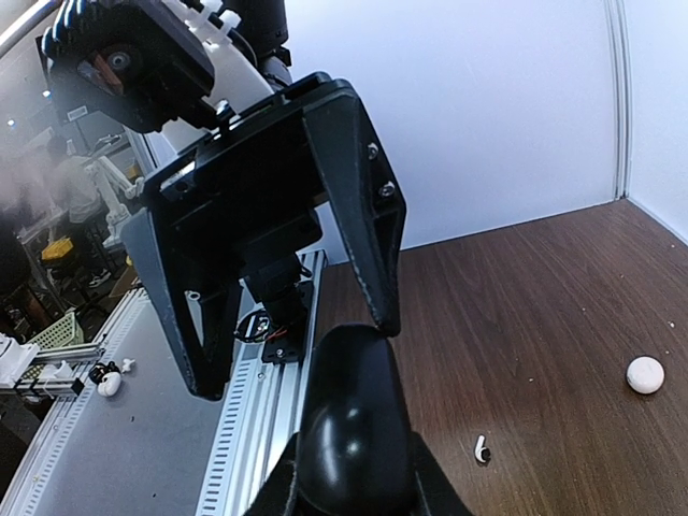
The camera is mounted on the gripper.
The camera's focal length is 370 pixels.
How far away does the charging case at x=354, y=425 sit from the point where this was shot?
1: 2.5 inches
2: 4.7 inches
1

Which one's nearer, point x=534, y=22 or the pale round case at x=645, y=374?
1: the pale round case at x=645, y=374
2: point x=534, y=22
1

Depth difference? point x=579, y=210 vs. point x=388, y=241.
1: 21.1 inches
2: 33.4 inches
1

Estimate the distance between the camera and point x=330, y=326.
1: 52.5 inches
2: 15.2 inches
3: 34.7 inches
4: 22.9 inches
4

In terms of distance to the camera, which is greater: point x=488, y=435 or point x=326, y=397?
1: point x=326, y=397
2: point x=488, y=435
2

what's the real distance the charging case at x=354, y=425 to the pale round case at x=645, y=374
1: 26.9 inches
2: 17.2 inches
2

